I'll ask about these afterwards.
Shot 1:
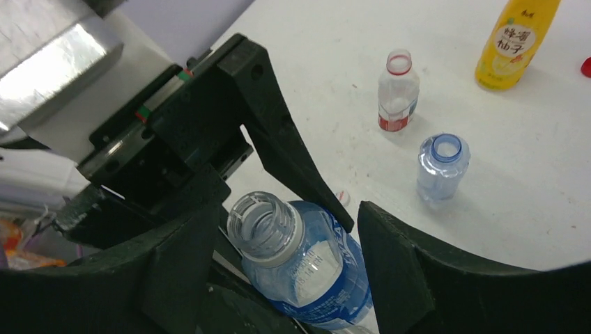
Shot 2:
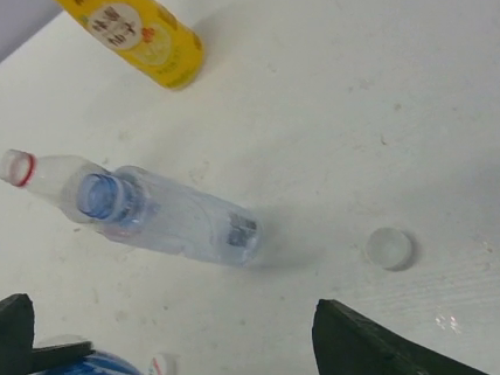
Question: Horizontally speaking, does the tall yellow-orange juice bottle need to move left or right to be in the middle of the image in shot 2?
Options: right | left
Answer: right

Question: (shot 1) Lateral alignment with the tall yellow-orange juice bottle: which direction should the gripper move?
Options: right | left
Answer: right

